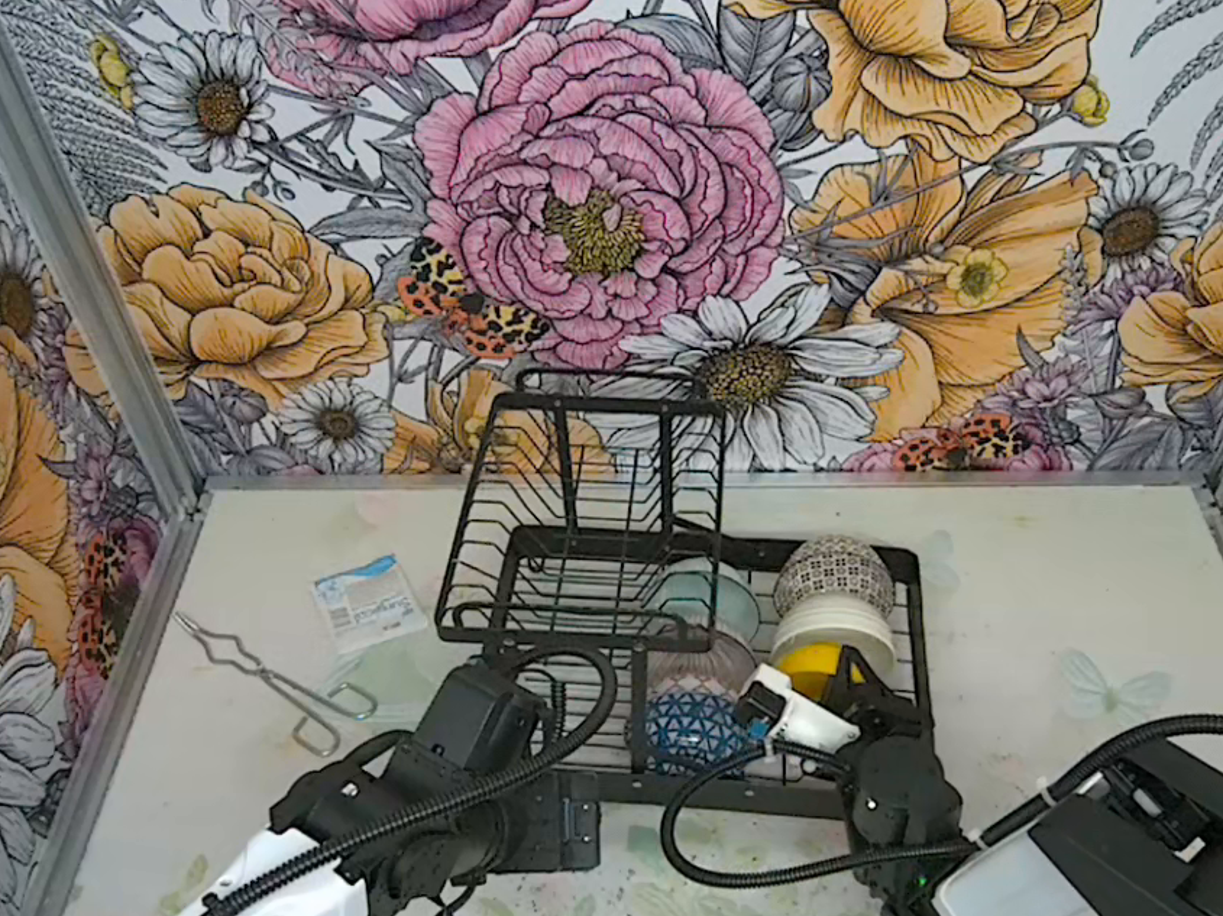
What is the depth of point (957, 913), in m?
0.721
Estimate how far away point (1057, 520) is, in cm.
121.9
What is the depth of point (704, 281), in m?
1.085
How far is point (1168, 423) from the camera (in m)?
1.233
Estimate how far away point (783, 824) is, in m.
0.966
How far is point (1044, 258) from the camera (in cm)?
106.7
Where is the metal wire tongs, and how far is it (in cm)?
(346, 696), 105.8 cm
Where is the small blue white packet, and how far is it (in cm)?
(365, 604), 112.0 cm
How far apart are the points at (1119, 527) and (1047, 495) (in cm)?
8.6
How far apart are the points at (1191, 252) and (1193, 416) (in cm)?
22.2
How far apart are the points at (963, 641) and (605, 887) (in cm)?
44.1
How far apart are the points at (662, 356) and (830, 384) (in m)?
0.185
